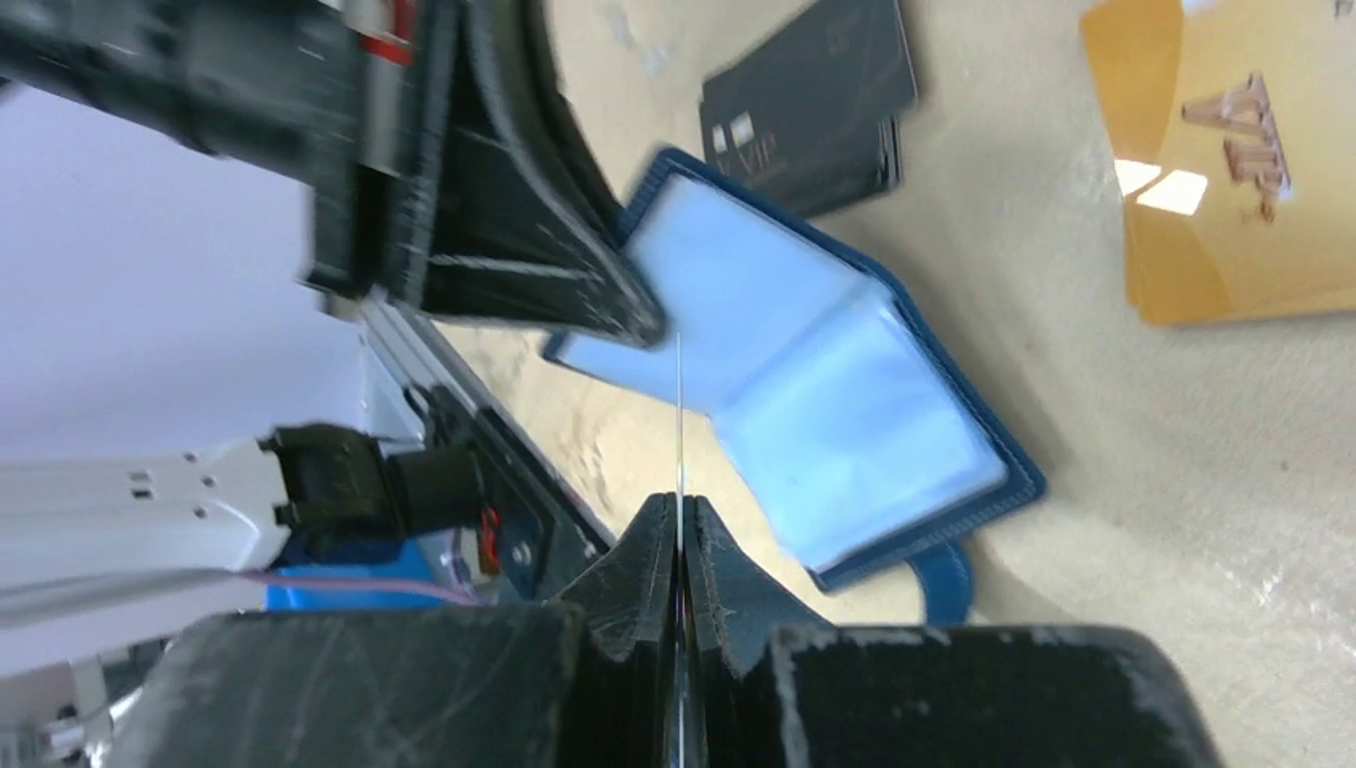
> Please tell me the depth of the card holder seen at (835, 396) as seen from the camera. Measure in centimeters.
~22.8 centimeters
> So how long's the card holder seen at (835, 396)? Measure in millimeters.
~166 millimeters
